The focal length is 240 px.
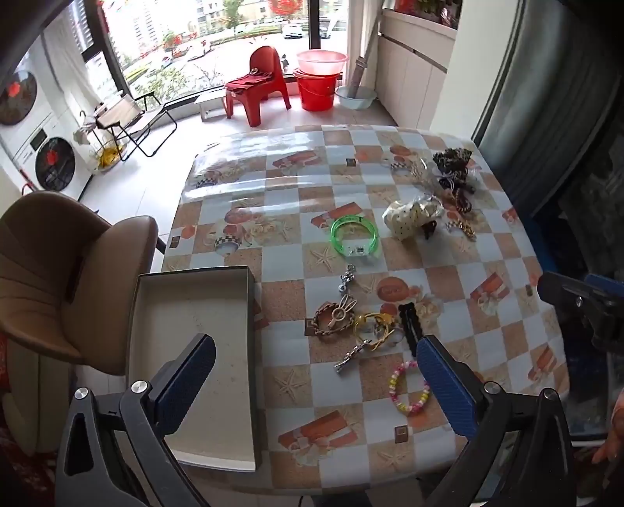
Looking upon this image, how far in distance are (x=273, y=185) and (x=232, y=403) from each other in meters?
0.400

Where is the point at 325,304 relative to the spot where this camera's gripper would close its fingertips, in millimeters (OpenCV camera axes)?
(16, 22, 225)

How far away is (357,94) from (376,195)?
1.690m

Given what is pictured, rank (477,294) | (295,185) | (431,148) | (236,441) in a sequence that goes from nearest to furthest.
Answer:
(236,441)
(477,294)
(295,185)
(431,148)

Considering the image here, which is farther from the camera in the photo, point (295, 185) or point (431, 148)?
point (431, 148)

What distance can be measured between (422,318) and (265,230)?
301mm

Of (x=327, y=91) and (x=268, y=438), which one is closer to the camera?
(x=268, y=438)

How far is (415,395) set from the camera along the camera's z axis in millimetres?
289

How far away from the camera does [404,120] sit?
4.201ft

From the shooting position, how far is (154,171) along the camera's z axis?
1.386m

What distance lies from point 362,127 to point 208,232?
1.504ft

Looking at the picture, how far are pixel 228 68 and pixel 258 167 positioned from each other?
1.907 meters

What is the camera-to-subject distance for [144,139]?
1619mm

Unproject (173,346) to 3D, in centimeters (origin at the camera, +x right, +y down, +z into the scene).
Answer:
(-22.2, 12.7, 31.8)

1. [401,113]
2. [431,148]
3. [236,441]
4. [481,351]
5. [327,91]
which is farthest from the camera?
[327,91]

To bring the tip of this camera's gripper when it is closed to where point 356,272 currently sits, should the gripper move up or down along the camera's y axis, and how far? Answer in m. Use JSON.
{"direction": "up", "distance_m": 0.026}

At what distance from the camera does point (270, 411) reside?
11.25 inches

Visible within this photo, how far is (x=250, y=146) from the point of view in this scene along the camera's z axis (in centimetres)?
51.9

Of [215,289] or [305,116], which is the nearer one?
[215,289]

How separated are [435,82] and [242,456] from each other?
1.468 metres

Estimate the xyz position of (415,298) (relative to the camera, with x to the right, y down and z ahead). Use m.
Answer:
(0.159, 0.051, 0.356)

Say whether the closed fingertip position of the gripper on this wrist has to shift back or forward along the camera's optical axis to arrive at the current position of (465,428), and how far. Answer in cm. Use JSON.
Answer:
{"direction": "back", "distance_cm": 7.2}

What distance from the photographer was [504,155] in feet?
1.527

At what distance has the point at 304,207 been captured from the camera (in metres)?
0.438

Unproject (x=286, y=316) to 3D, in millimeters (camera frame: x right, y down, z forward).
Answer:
(-41, 73, 349)

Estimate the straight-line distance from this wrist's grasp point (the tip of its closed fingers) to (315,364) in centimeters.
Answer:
21.2

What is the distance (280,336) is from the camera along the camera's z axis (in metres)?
0.335
